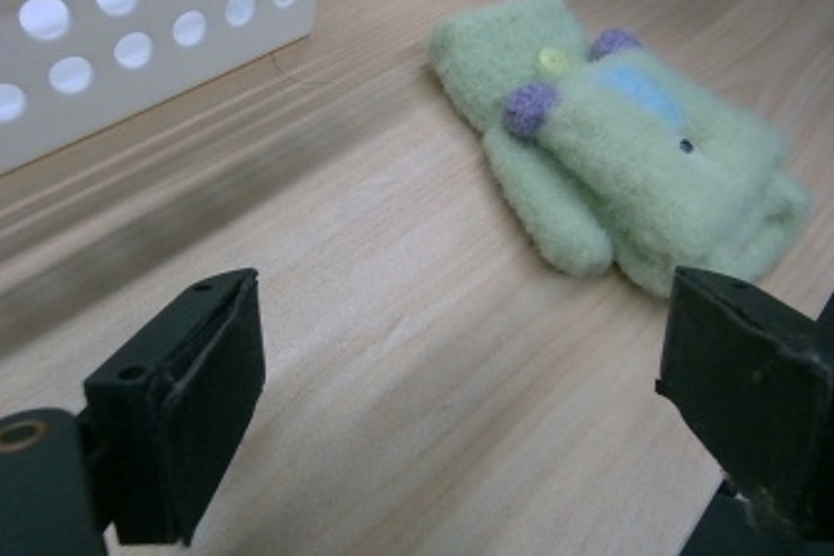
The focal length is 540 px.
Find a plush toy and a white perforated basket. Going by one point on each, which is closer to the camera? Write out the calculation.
Plush toy: at (646, 184), depth ≈ 13.3 cm
White perforated basket: at (48, 45), depth ≈ 10.9 cm
Compare the depths: 10.9 < 13.3
Closer to the camera: white perforated basket
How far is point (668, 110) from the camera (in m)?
0.148
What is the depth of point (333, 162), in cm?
14.9
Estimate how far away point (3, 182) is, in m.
0.126
